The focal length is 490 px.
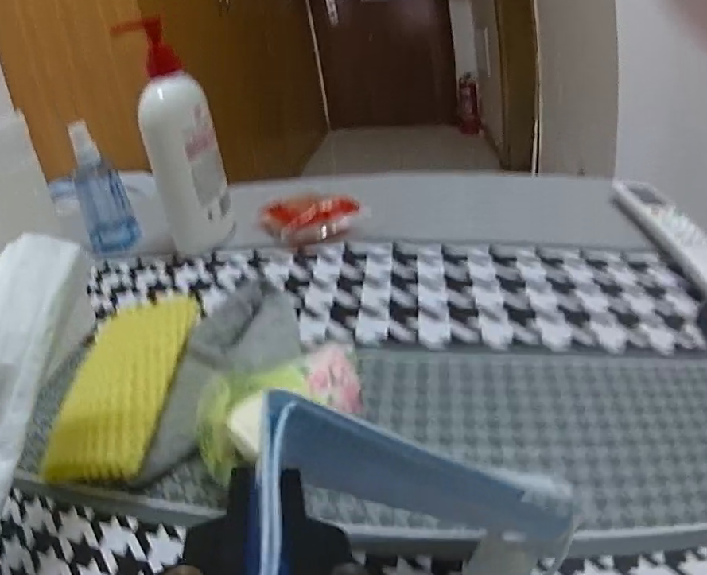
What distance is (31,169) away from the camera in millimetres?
241

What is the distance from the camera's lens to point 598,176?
4.241 ft

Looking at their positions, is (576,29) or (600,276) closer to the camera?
(600,276)

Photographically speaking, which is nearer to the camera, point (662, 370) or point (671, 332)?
point (662, 370)

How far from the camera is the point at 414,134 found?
353.3 cm

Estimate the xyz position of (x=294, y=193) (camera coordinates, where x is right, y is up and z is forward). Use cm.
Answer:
(-5.7, 9.5, 48.3)

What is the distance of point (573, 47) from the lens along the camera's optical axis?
1312 millimetres

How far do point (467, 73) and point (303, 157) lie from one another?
1.533 m

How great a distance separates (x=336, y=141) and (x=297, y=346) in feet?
11.229

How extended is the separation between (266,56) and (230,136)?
77.3 centimetres

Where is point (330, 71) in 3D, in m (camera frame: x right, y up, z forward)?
(-0.118, 1.695, 3.571)

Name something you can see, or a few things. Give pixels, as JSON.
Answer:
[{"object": "folded blue face mask", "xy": [389, 466]}]

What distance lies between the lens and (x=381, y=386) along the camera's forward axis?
0.237 metres

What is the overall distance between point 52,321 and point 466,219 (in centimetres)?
33.1

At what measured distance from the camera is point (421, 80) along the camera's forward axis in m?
3.534

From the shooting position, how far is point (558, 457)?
0.191 metres

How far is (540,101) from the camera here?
1.840 meters

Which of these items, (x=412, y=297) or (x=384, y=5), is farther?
(x=384, y=5)
